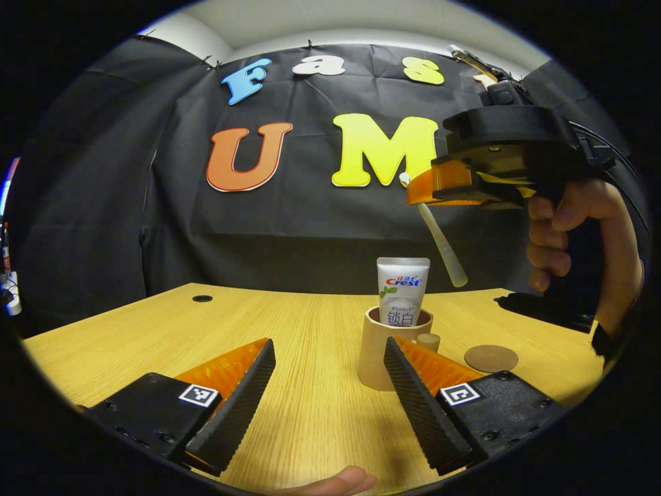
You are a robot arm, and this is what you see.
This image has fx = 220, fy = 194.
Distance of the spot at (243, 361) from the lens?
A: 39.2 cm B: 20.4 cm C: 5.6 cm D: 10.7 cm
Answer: D
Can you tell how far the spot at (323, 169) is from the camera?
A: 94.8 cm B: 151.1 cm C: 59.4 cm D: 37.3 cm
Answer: C
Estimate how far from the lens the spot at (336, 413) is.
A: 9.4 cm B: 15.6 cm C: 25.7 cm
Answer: B
